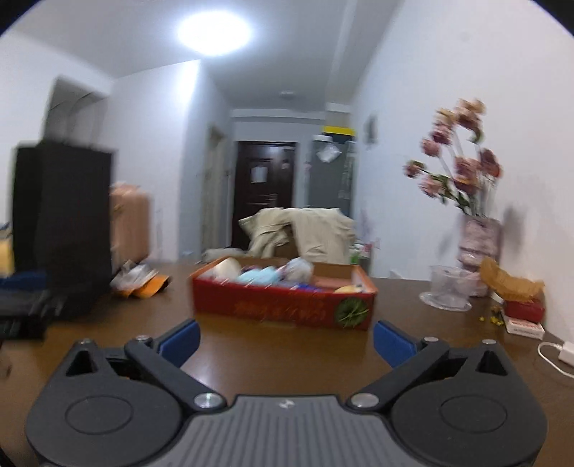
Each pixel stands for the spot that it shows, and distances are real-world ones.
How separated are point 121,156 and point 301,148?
3.114m

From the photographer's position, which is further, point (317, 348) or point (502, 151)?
point (502, 151)

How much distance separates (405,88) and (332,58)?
1546 mm

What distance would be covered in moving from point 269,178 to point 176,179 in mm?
2296

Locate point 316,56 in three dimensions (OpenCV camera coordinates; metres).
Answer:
(0.301, -2.269, 2.357)

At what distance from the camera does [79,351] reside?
2.58 inches

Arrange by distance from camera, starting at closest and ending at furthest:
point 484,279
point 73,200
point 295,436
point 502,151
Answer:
point 295,436 → point 73,200 → point 484,279 → point 502,151

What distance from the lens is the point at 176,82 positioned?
2.451 m

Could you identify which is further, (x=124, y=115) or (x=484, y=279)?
(x=124, y=115)

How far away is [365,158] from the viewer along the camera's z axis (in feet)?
8.169

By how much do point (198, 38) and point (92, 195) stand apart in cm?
268.2

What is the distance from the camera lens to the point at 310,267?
1.935 ft

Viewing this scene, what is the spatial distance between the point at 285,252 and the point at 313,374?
1.036 meters

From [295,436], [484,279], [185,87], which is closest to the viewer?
[295,436]

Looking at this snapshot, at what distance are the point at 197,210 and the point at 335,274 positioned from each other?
309.6cm

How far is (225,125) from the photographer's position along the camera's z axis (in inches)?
156.97

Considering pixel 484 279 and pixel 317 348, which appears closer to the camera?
pixel 317 348

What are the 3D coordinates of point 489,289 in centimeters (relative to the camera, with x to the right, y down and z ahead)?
(62.1, 9.4, 65.6)

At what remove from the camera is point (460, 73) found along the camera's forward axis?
717mm

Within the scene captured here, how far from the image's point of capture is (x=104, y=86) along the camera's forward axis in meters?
2.328

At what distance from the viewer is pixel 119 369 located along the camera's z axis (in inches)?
2.89

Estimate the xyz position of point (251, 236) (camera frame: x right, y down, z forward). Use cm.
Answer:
(-20.1, -12.0, 139.4)

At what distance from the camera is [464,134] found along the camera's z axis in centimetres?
79.5
